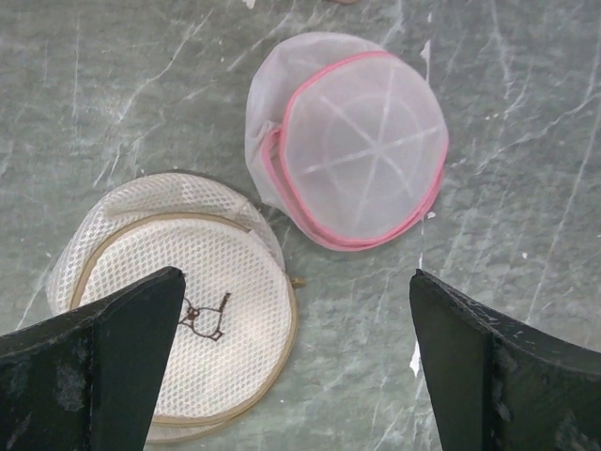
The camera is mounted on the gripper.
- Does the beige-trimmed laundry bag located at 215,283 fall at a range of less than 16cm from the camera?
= nope
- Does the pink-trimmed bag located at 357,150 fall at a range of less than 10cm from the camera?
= nope
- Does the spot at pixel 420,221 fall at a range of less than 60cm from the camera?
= yep
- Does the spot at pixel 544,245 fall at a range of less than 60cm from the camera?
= yep
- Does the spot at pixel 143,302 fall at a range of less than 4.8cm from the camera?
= nope
